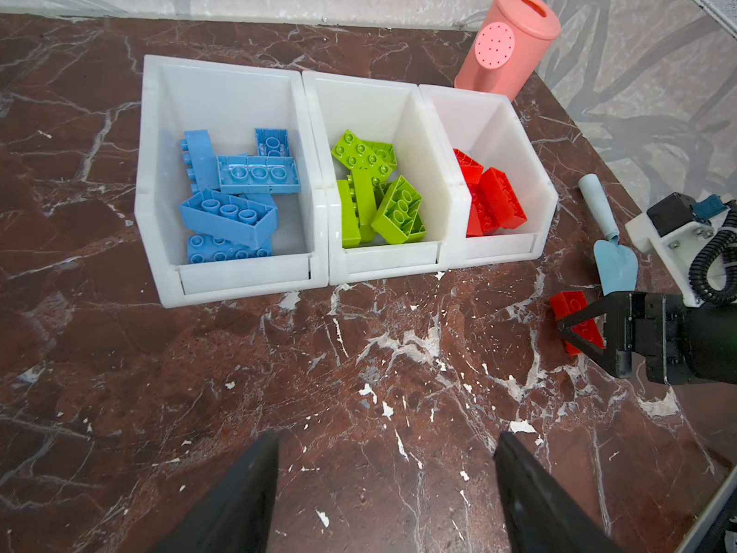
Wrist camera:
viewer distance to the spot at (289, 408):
24.9 cm
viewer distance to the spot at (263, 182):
27.5 cm
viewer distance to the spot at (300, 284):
25.6 cm
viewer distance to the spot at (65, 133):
29.8 cm
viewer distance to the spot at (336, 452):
24.3 cm
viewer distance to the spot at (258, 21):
43.4 cm
